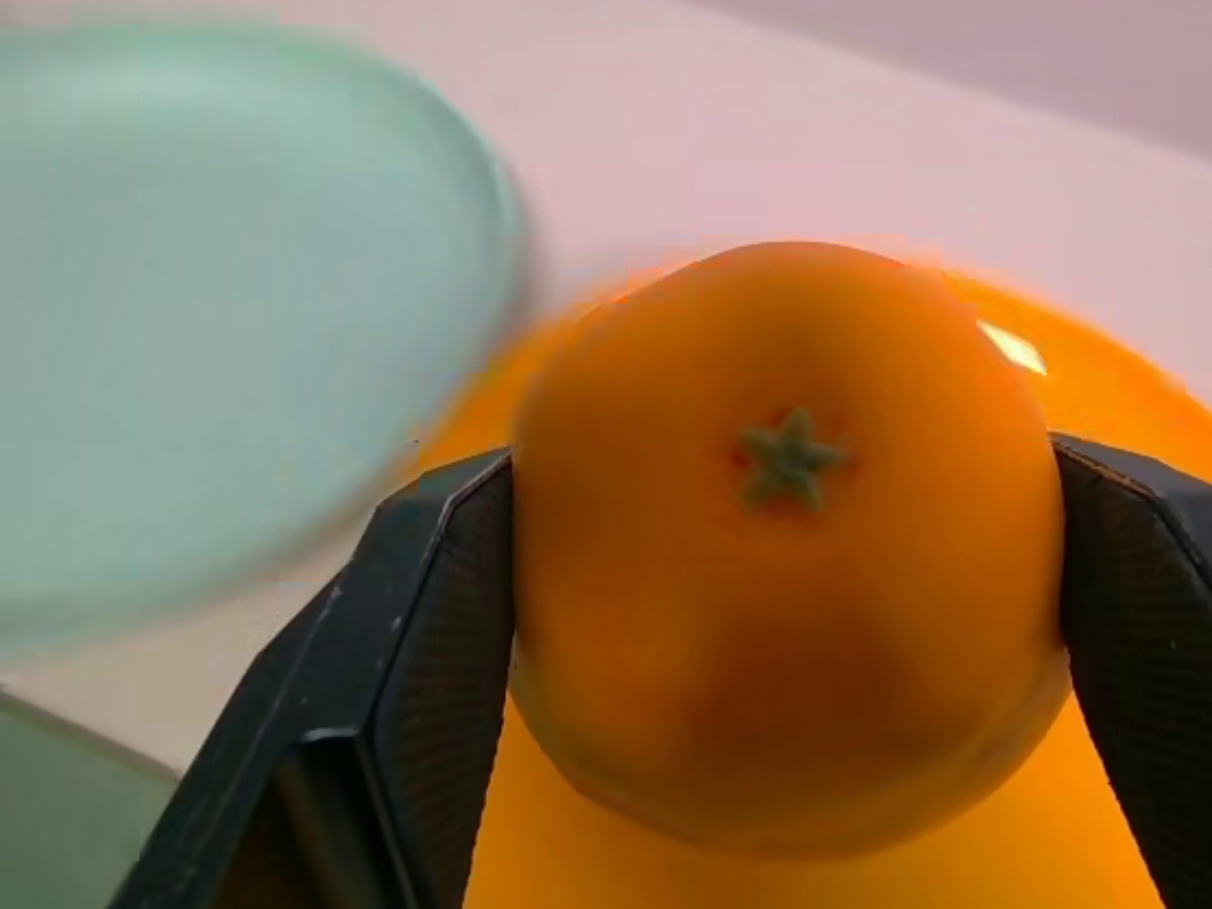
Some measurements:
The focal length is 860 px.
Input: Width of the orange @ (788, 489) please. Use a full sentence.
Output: The orange @ (788, 489) has a width of 5.6 cm.
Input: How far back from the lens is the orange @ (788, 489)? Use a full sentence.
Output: The depth of the orange @ (788, 489) is 8.3 cm.
